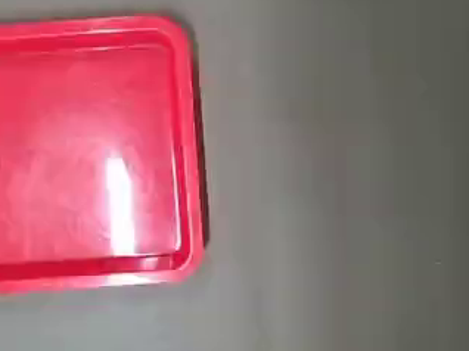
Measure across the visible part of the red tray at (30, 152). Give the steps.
Real size: about 26.0 cm
Opposite edges: (19, 22), (35, 289)
Apparent size = sqrt((35 - 19)^2 + (289 - 22)^2) = 267 px
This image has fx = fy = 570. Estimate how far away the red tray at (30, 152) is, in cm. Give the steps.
Distance = focal length * real size / apparent size = 570 * 26.0 / 267 = 55.5 cm
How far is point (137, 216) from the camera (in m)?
0.59
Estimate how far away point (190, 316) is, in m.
0.62
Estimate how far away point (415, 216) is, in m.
0.60
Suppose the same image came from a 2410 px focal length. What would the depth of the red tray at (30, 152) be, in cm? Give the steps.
Distance = focal length * real size / apparent size = 2410 * 26.0 / 267 = 234.7 cm
